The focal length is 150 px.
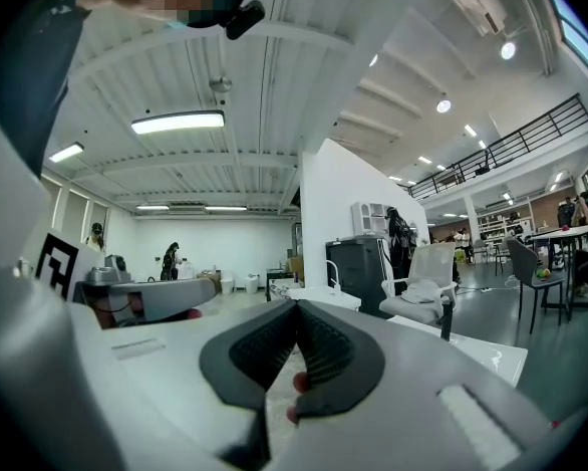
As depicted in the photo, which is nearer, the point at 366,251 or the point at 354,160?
the point at 366,251

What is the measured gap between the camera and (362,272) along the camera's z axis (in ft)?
4.748

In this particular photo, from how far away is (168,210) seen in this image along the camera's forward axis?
392.2 cm

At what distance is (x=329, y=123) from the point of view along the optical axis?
1.417 metres

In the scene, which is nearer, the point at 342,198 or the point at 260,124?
the point at 260,124

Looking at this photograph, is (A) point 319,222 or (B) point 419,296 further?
(A) point 319,222

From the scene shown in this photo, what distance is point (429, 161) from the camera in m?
5.053

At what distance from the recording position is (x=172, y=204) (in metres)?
3.836

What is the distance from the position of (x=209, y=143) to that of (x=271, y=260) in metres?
3.829

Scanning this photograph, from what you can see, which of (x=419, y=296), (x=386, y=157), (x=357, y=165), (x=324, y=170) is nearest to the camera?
(x=419, y=296)

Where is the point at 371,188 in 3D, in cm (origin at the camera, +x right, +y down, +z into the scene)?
(183.9, -110.2, 322.4)

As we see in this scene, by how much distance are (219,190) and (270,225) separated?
206.2cm

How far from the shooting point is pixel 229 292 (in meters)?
4.511

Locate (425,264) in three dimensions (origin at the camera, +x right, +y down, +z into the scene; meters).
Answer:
(1.158, 0.275, 1.070)

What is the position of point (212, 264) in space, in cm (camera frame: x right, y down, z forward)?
(-264.2, 96.3, 456.3)

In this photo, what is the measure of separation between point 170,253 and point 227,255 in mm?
1762

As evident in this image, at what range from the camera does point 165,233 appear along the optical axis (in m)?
4.259

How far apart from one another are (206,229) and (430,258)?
17.860 ft

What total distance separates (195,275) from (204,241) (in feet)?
3.777

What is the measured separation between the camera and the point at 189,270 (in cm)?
437.0

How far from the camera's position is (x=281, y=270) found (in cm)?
329.7

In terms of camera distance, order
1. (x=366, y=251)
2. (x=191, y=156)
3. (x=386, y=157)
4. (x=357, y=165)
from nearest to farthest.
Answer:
(x=366, y=251), (x=191, y=156), (x=357, y=165), (x=386, y=157)

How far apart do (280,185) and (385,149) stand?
6.056 meters
